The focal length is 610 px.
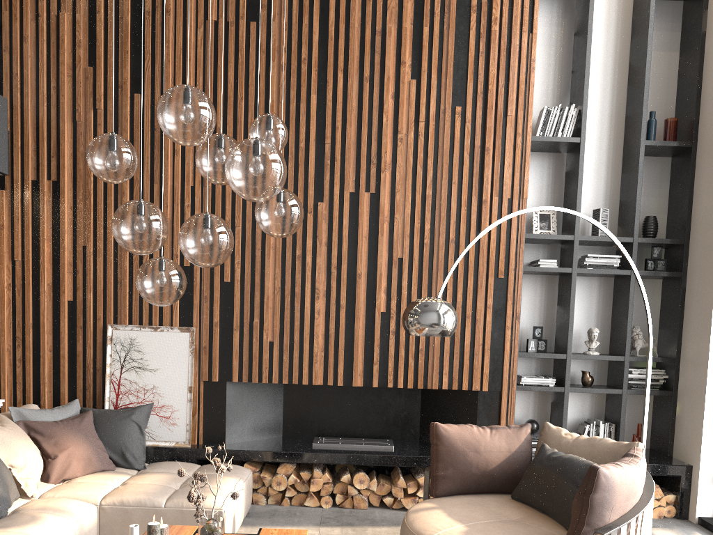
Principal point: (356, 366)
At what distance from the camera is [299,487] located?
5097 millimetres

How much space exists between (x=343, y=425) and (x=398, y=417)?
1.69 ft

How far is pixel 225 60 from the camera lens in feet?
16.3

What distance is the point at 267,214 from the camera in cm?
289

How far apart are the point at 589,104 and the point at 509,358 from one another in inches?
96.0

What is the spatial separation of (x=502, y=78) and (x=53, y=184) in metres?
3.78

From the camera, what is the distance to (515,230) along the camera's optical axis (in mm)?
5057

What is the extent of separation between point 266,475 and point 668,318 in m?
3.81

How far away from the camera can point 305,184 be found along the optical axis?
5039 mm

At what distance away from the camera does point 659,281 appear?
18.4 feet

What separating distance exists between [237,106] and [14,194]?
6.43 feet

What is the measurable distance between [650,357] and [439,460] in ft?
5.59

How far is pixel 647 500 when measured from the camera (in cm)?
331

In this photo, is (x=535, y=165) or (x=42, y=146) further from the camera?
(x=535, y=165)

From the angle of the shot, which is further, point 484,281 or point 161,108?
point 484,281

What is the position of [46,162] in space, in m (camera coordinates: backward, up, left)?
(-5.00, 1.67, 2.55)

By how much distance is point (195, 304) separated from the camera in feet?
16.7

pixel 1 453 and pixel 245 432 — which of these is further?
pixel 245 432

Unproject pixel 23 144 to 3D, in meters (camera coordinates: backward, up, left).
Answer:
(-5.00, 1.82, 2.73)

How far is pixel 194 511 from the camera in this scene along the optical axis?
12.8 ft

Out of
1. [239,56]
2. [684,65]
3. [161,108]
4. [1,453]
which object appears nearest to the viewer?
[161,108]

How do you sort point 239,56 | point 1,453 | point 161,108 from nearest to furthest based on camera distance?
point 161,108 → point 1,453 → point 239,56

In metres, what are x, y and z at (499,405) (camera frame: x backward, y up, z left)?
(-5.21, -0.33, -1.22)
